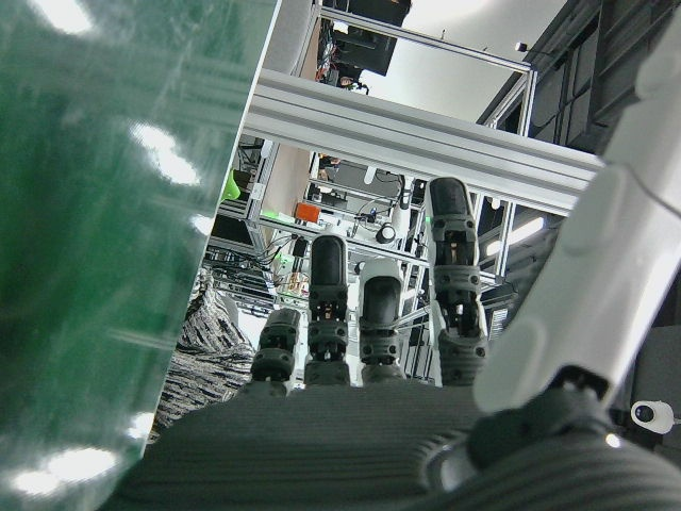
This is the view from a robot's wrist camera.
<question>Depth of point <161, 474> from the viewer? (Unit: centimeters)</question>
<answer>~9 cm</answer>
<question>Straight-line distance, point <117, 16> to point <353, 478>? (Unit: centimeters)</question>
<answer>~11 cm</answer>
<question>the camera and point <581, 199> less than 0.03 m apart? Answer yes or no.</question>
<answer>No</answer>
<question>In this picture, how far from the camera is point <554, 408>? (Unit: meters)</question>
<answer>~0.08 m</answer>
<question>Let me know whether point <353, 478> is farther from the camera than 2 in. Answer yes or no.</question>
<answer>Yes</answer>
